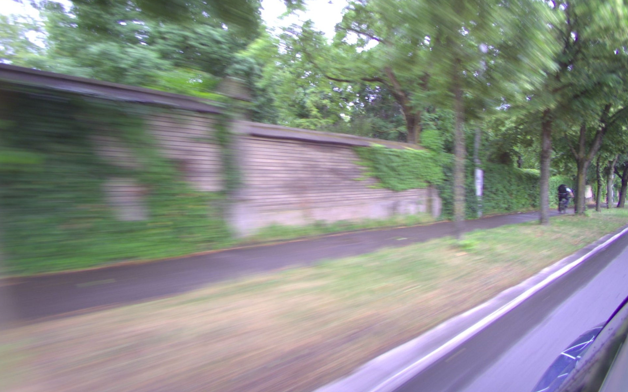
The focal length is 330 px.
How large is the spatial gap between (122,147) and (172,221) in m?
1.39

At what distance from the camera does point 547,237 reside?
341 inches

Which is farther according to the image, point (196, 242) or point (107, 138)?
point (196, 242)

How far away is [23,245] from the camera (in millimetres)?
4235

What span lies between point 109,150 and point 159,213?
4.02 ft

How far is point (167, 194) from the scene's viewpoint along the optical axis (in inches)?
219

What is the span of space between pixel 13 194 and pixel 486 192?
17.1m

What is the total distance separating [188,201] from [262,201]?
1.75 meters

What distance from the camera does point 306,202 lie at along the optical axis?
318 inches

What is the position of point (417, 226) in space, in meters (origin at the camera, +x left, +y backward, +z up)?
(-3.37, -10.67, -0.94)

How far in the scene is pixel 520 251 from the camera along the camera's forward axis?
659cm

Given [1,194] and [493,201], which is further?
[493,201]

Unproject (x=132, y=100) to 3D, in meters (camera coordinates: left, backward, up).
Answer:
(2.94, -5.24, 1.49)

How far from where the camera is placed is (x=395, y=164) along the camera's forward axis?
34.2ft

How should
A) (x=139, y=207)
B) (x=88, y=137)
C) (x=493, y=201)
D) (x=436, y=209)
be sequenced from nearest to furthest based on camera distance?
(x=88, y=137) → (x=139, y=207) → (x=436, y=209) → (x=493, y=201)

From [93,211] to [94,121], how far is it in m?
1.35

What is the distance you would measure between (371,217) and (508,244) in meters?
3.64

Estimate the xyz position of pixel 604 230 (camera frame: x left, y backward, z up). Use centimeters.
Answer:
(-965, -1101, -111)

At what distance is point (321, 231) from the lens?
800 centimetres

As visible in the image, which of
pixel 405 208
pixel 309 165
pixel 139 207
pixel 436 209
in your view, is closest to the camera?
pixel 139 207

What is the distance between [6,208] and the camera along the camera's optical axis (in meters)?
4.23

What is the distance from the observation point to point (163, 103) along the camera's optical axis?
18.1 ft

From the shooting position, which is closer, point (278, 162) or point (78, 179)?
point (78, 179)
